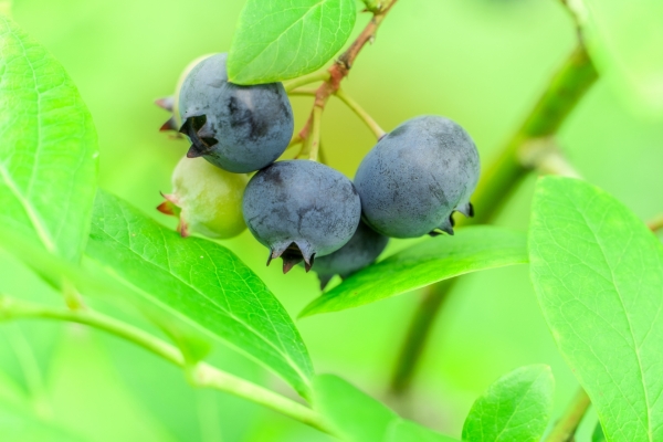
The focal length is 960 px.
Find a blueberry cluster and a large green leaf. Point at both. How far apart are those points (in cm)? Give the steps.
Blueberry cluster: at (308, 187), depth ≈ 10.7 cm
Large green leaf: at (199, 287), depth ≈ 10.3 cm
Offset in the image plane ≈ 1.6 cm
Depth offset = 10.7 - 10.3 = 0.4 cm
Distance = √(offset in the image plane² + depth offset²) = √(1.6² + 0.4²) = 1.6 cm
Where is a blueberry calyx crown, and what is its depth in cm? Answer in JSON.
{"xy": [292, 256], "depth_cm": 11.3}
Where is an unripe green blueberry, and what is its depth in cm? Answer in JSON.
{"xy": [206, 199], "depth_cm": 11.3}
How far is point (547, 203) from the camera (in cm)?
10.8
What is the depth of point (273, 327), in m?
0.105
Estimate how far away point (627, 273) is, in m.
0.106
